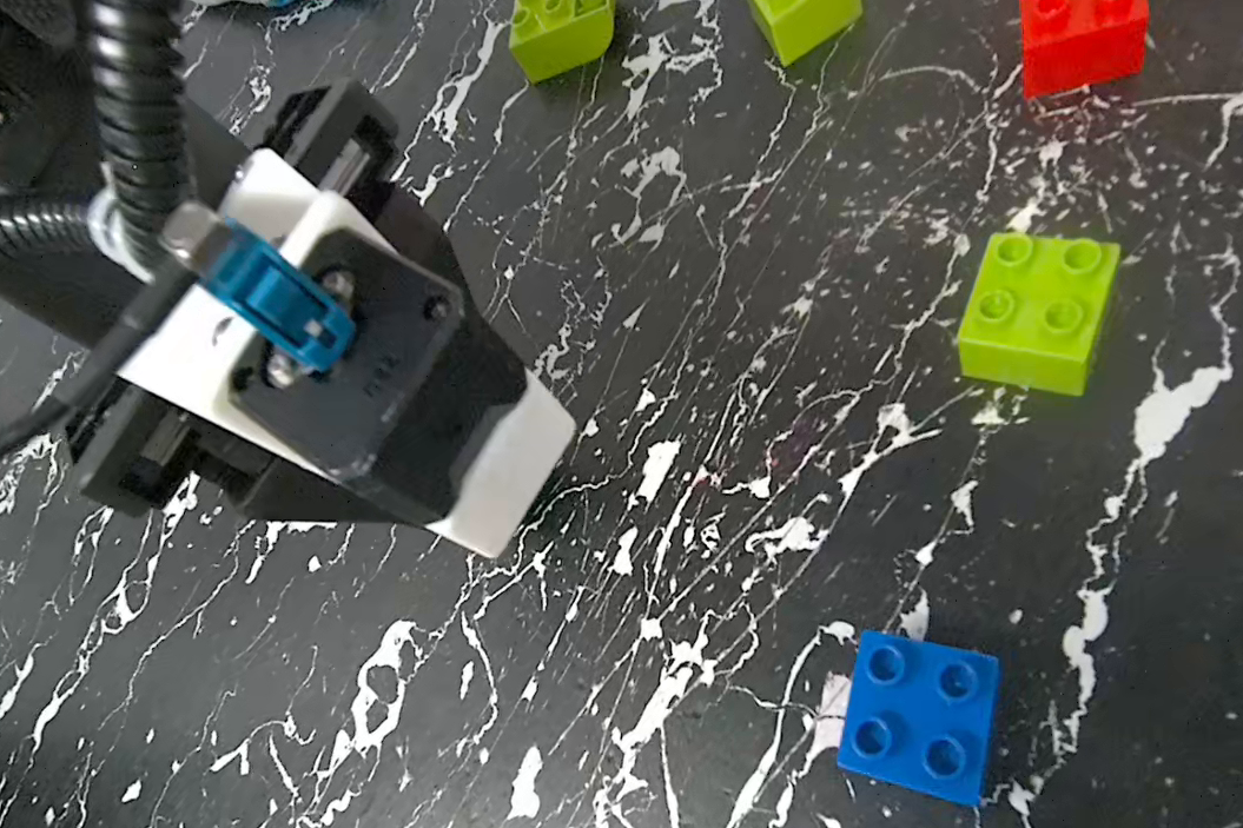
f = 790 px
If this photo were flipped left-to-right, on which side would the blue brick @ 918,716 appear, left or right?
left
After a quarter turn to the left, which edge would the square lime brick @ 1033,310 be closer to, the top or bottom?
top
